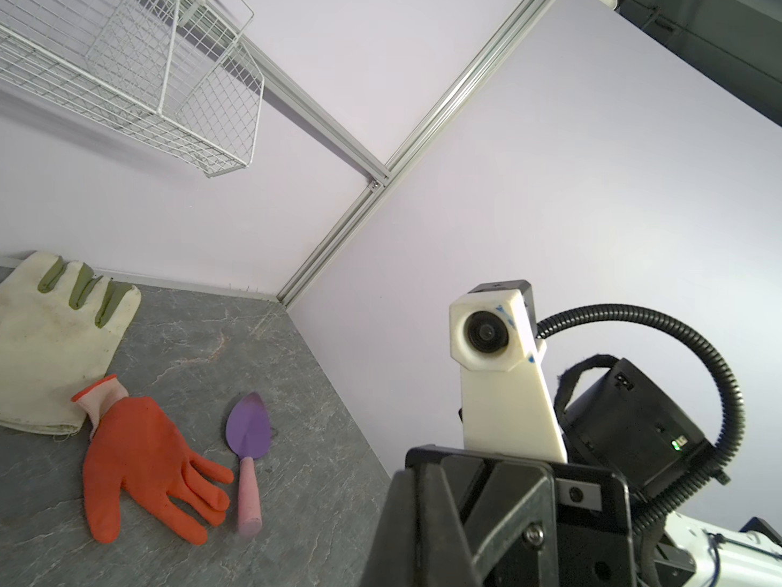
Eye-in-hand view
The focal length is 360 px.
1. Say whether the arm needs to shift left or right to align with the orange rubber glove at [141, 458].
left
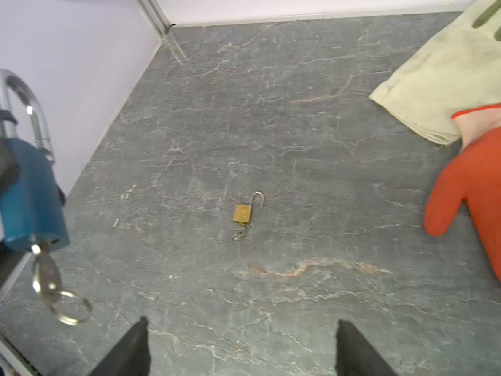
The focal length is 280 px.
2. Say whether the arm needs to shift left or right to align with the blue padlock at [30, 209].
left
